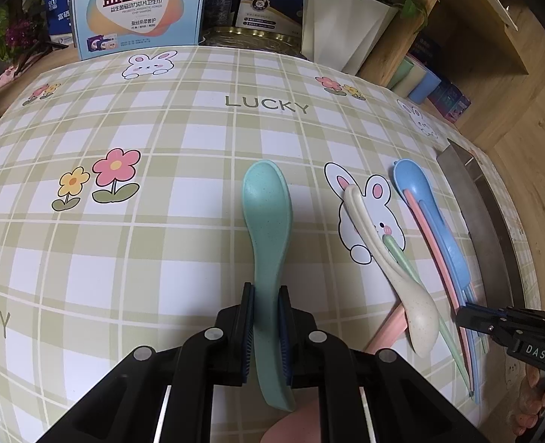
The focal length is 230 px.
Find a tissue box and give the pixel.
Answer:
[140, 16]

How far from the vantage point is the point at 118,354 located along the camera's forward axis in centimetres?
9.0

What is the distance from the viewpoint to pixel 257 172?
0.143 m

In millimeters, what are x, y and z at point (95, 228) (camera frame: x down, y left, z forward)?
(3, 116, 120)

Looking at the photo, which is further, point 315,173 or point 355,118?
point 355,118

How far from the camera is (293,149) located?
19.5cm

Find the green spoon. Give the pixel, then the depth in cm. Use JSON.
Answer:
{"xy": [266, 216], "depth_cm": 13.2}

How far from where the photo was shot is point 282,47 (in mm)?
402

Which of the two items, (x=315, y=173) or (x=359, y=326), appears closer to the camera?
(x=359, y=326)

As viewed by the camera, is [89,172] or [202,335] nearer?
[202,335]

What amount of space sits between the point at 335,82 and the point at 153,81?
261 millimetres

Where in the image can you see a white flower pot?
[344, 27]

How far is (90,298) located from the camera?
3.90 inches

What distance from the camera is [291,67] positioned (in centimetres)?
29.4

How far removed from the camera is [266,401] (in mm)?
99

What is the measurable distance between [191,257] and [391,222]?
164 millimetres

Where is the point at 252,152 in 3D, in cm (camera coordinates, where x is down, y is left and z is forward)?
(-5.6, 1.6, 18.2)

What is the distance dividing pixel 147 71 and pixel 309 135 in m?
0.222

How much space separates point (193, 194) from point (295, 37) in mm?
563

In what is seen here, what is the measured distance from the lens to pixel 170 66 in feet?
0.759
